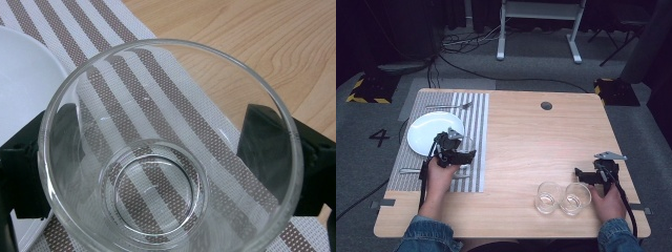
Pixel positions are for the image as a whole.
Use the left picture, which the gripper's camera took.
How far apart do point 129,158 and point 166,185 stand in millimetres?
28

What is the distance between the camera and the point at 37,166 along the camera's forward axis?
0.223ft

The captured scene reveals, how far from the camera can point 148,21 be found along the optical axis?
21.0 centimetres

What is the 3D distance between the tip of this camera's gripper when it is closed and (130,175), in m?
0.050

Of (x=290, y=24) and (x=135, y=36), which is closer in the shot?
(x=135, y=36)

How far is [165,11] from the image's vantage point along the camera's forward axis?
0.218m

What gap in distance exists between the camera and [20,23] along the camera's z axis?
0.194 meters

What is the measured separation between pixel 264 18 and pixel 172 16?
0.287ft

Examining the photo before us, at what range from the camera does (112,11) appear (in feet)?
0.693

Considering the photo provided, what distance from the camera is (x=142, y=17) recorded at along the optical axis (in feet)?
0.694

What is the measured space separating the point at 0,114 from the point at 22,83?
0.091 ft

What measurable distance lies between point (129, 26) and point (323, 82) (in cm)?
17.0

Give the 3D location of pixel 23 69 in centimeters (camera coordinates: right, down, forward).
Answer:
(-11.0, -4.3, 16.3)

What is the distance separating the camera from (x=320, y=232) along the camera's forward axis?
0.142m

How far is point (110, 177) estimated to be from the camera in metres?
0.132

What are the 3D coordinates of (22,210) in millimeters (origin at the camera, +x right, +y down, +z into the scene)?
(-48, 28, 70)

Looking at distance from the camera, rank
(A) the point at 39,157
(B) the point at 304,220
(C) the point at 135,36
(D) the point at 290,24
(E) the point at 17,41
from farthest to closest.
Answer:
(D) the point at 290,24
(C) the point at 135,36
(E) the point at 17,41
(B) the point at 304,220
(A) the point at 39,157

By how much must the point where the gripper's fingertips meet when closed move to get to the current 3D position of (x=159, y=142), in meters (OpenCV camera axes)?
(-0.001, 0.015, 0.034)

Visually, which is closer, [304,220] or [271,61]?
[304,220]

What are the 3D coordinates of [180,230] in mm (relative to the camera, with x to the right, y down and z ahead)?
(6, 56, 123)

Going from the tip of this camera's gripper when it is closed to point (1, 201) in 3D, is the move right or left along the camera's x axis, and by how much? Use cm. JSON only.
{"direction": "left", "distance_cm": 3.6}

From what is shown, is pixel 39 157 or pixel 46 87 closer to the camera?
pixel 39 157

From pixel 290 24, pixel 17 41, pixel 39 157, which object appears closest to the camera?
pixel 39 157

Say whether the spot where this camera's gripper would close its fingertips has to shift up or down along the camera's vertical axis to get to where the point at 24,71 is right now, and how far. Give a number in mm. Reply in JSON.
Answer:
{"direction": "up", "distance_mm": 36}

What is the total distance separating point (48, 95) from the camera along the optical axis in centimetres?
15.3

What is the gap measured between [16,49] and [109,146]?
0.378 feet
